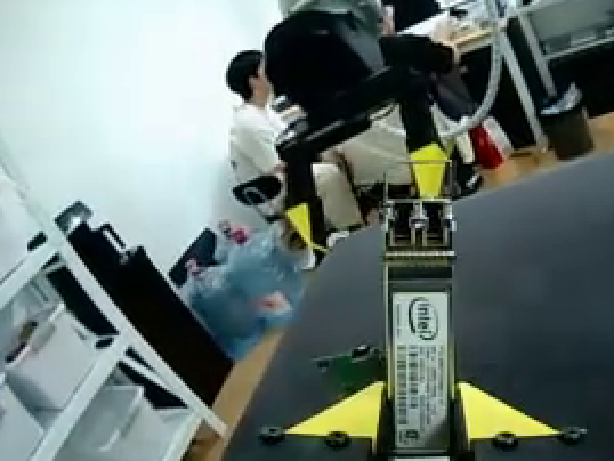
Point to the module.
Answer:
[418, 320]

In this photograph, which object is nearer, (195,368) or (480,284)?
(480,284)

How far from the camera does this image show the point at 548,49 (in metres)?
2.313

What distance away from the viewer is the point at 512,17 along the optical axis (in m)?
2.113

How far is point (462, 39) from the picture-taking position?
7.282 feet

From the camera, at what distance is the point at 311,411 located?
0.539 meters

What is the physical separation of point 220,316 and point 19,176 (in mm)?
1141

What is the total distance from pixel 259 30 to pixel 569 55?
217.1 cm

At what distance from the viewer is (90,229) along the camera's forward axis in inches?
79.29

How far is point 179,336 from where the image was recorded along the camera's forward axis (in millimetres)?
2043

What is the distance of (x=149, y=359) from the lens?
1.681 metres

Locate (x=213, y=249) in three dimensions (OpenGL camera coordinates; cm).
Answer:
(-54.5, -11.3, -275.1)

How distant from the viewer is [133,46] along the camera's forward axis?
2.553 metres

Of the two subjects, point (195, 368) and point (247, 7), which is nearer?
point (195, 368)

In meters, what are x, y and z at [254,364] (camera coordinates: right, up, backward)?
(-0.258, -0.609, -2.155)

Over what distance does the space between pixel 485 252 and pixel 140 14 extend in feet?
8.930

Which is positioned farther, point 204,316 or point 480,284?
point 204,316

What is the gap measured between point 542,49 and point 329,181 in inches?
55.35
